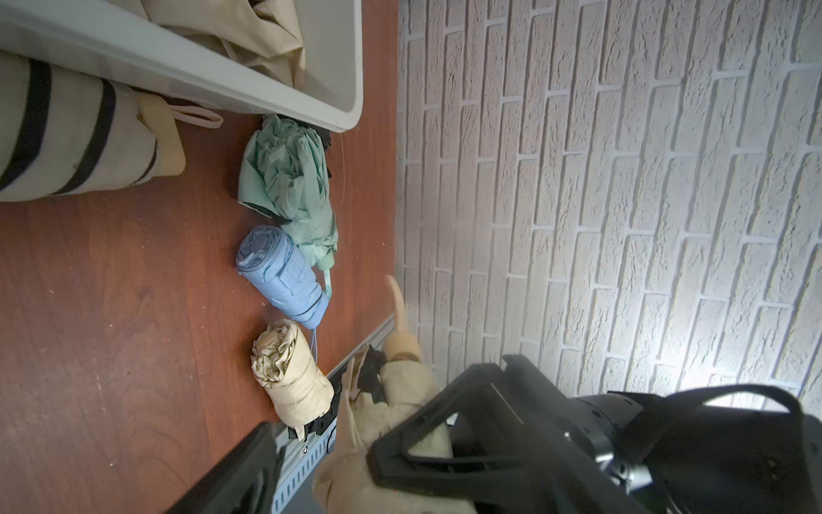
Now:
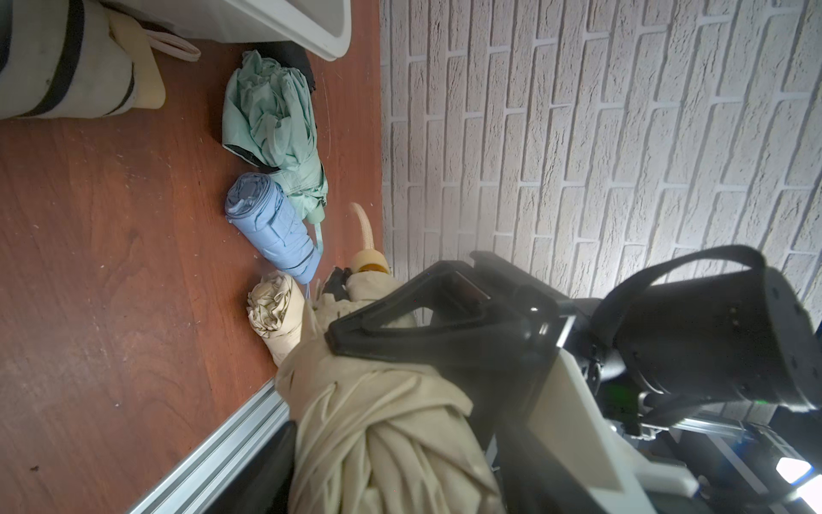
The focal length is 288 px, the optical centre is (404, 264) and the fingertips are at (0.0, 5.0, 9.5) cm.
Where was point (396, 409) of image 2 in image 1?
out of view
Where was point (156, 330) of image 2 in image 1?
[157, 385]
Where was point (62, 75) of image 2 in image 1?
[89, 158]
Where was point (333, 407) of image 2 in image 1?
out of view
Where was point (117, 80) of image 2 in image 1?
[140, 157]
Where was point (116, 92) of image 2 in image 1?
[138, 167]
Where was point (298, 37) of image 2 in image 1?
[310, 119]
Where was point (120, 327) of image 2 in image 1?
[122, 383]
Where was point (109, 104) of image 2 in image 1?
[132, 177]
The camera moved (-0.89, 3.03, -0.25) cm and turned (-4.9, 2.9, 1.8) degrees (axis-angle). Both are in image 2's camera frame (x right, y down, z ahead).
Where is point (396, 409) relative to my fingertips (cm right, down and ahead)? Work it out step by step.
Same point in image 1: out of view, so can't triangulate
Depth by eye ≈ 8.5 cm
Right of the camera ≈ -0.2 cm
Down from the camera ≈ 4.0 cm
From the fingertips = (right, down, depth) - fingertips = (-0.2, 4.0, 8.5) - (0.0, 5.0, 9.5) = (-0.2, -1.0, -1.0) cm
Would the fingertips close on that exact spot? maybe
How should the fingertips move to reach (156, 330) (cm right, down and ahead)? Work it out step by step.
Same point in image 1: (157, 385)
Lens distortion: small, but non-square pixels can throw off triangulation
Depth by eye ≈ 24.7 cm
Right of the camera ≈ -21.4 cm
Down from the camera ≈ 5.2 cm
From the fingertips = (right, down, depth) - fingertips = (-21.4, 5.2, 24.7) - (0.0, 5.0, 9.5) = (-21.4, 0.2, 15.2) cm
Would the fingertips close on that exact spot? no
